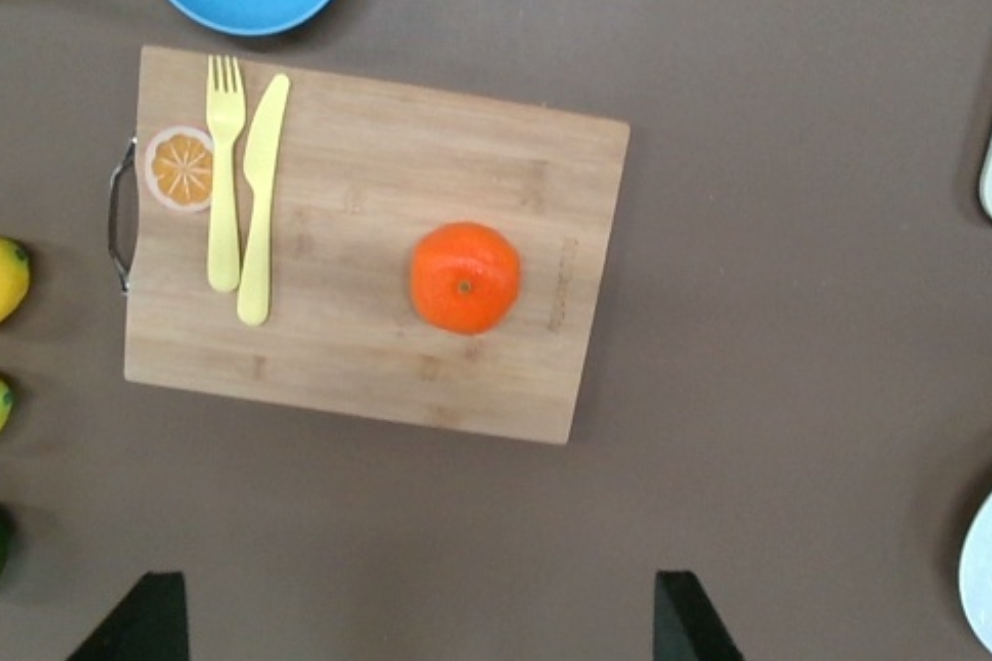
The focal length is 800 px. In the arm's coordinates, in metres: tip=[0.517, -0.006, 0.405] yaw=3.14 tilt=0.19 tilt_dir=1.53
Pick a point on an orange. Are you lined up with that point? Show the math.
Orange: at (463, 260)
Where the gripper would land: (460, 227)
Gap right in the picture ~ 0.002 m
Gap up in the picture ~ -0.015 m
Picture right, in the arm's axes = (cos(yaw), sin(yaw)) = (cos(3.14), sin(3.14)) = (-1.000, 0.002)
Picture up, in the arm's axes = (-sin(yaw), cos(yaw)) = (-0.002, -1.000)
Move = gap right * picture right + gap up * picture up = 0.002 * (-1.000, 0.002) + (-0.015) * (-0.002, -1.000) = (-0.002, 0.015) m
Goal = tip + move = (0.517, -0.006) + (-0.002, 0.015) = (0.515, 0.009) m
Length of the move = sqrt((-0.002)**2 + 0.015**2) = 0.015 m
Lined up (within 0.02 m)? 0.015 < 0.02, so yes
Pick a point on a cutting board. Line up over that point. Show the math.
Cutting board: at (387, 162)
Where the gripper would land: (460, 227)
Gap right in the picture ~ -0.050 m
Gap up in the picture ~ 0.041 m
Picture right, in the arm's axes = (cos(yaw), sin(yaw)) = (cos(3.14), sin(3.14)) = (-1.000, 0.002)
Picture up, in the arm's axes = (-sin(yaw), cos(yaw)) = (-0.002, -1.000)
Move = gap right * picture right + gap up * picture up = -0.050 * (-1.000, 0.002) + 0.041 * (-0.002, -1.000) = (0.050, -0.041) m
Goal = tip + move = (0.517, -0.006) + (0.050, -0.041) = (0.567, -0.047) m
Length of the move = sqrt(0.050**2 + (-0.041)**2) = 0.065 m
Lined up before moving (within 0.02 m)? 0.065 >= 0.02, so no
